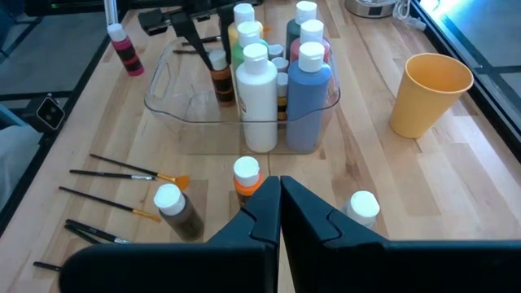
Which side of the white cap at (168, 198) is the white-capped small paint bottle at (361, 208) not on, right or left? Left.
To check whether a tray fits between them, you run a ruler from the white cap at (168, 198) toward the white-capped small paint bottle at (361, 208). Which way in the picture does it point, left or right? Right.
